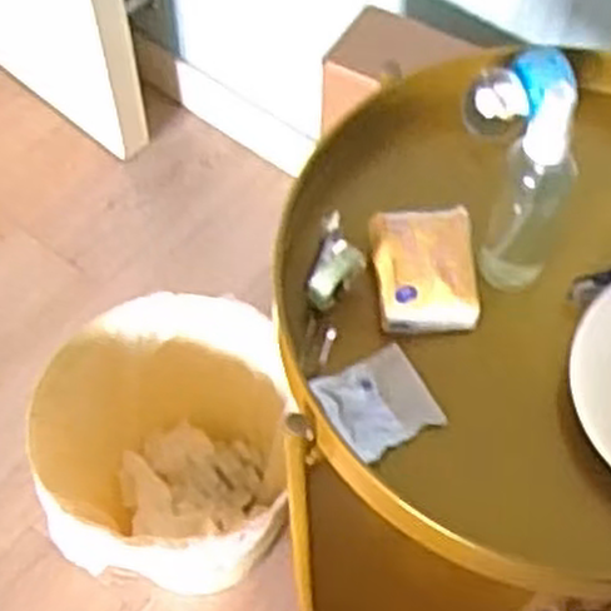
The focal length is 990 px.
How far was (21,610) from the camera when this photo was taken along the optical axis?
38.39 inches

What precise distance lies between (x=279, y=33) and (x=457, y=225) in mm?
596

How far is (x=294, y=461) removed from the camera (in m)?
0.555

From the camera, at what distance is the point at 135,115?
4.037ft

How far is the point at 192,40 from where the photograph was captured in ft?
4.015

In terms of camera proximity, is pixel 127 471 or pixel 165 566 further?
pixel 127 471

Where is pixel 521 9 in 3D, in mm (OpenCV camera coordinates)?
(187, -254, 872)

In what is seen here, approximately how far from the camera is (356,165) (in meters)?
0.648

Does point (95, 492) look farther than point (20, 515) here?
No

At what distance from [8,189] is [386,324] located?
799mm

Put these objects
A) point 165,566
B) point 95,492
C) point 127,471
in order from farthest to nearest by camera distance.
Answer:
1. point 127,471
2. point 95,492
3. point 165,566

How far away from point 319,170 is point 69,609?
56.6cm

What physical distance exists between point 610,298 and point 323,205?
188mm

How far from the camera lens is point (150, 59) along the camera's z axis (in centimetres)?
129.5

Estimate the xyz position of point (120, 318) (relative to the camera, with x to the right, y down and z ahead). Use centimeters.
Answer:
(-16.0, 1.3, 88.2)

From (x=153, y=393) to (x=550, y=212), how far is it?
0.484 m

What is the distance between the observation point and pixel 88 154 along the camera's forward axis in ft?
4.147

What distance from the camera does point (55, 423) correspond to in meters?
0.830

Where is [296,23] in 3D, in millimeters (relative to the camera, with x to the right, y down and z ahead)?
(-8, -304, 1113)

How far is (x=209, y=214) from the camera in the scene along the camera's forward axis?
47.82 inches

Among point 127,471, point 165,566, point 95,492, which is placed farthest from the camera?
point 127,471

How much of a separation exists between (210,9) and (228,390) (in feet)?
1.493
